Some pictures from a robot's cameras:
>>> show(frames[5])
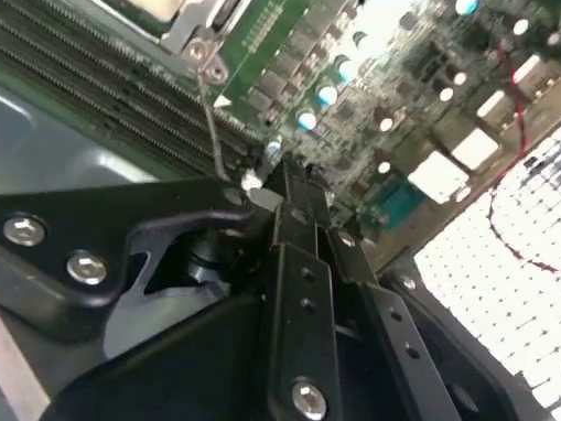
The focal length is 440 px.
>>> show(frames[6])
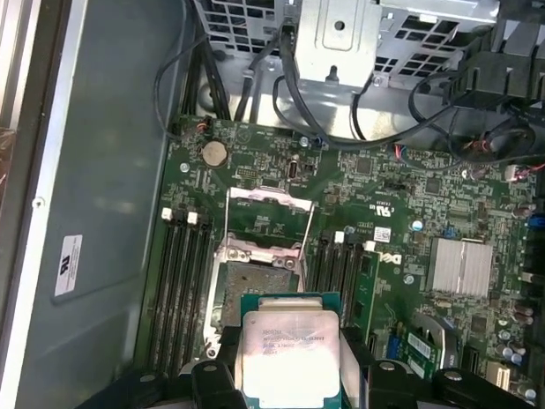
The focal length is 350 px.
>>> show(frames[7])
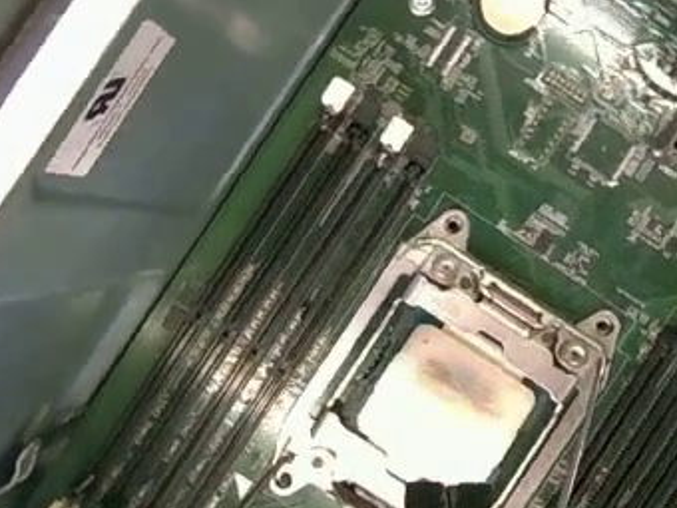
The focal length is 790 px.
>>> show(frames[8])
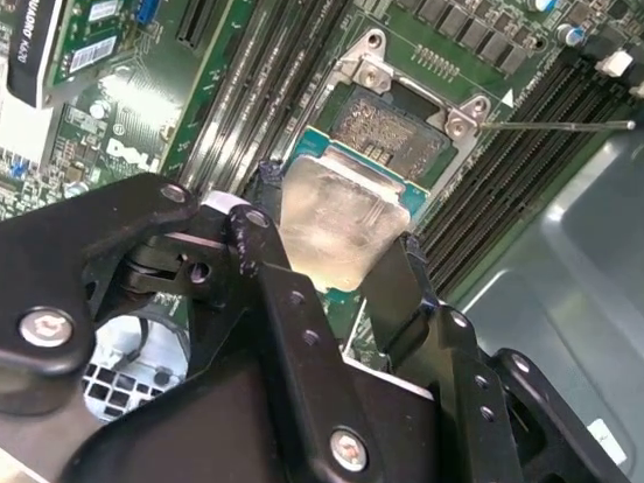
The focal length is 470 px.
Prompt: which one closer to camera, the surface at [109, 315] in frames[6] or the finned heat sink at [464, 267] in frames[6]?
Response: surface at [109, 315] in frames[6]

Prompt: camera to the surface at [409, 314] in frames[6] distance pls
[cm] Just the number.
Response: 28.0

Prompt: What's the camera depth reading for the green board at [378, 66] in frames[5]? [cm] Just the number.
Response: 19.4

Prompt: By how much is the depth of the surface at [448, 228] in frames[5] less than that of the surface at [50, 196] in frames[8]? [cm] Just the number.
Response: 3.0

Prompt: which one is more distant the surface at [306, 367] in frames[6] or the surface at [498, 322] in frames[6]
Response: surface at [498, 322] in frames[6]

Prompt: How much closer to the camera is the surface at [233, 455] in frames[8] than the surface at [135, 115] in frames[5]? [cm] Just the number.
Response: 14.4

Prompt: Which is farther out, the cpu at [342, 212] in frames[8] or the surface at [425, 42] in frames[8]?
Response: surface at [425, 42] in frames[8]

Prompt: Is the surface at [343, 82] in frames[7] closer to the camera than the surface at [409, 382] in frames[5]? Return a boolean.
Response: False

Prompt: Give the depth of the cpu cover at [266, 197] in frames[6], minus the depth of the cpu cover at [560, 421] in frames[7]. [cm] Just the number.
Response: 4.6

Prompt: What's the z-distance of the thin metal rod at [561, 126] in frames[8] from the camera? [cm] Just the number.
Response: 21.2

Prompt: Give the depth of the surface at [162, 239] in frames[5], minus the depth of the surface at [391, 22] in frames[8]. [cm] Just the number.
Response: -9.7

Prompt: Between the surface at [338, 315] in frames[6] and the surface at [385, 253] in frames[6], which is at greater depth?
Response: surface at [385, 253] in frames[6]

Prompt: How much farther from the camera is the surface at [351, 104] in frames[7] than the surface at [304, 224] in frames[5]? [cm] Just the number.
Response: 10.8

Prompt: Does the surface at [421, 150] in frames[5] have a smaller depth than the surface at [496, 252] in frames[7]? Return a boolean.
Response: True

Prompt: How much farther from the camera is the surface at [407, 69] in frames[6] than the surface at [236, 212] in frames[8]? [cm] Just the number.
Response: 17.2

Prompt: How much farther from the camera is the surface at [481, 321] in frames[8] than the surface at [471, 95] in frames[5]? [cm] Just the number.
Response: 4.9

